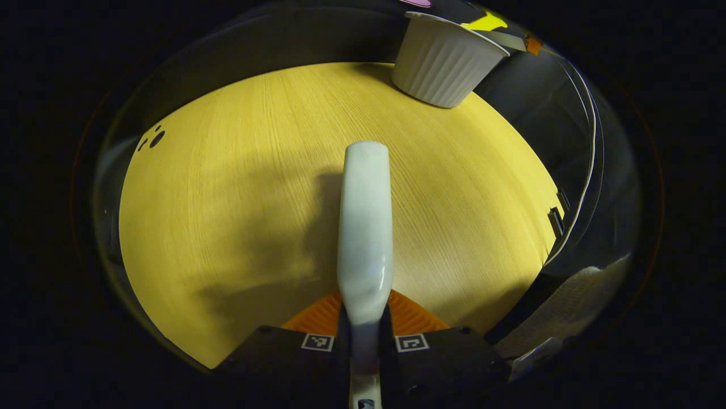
By what amount is the desktop at 227,199 deeper than the broom at 364,227?
About 64 millimetres.
By what amount is point 392,78 deeper than point 283,297?
About 165 millimetres.
By what amount is point 472,177 deeper than point 294,200?
About 66 millimetres.
By what amount is point 439,189 deeper than point 247,196?
About 53 millimetres.
Any idea how far point 283,297 is from the broom at 364,227?
About 132 millimetres.
Point 424,245 is how far from the camera?
About 204 millimetres.
Report the point-to-point distance between the desktop at 227,199 and point 472,177.
About 361 millimetres.
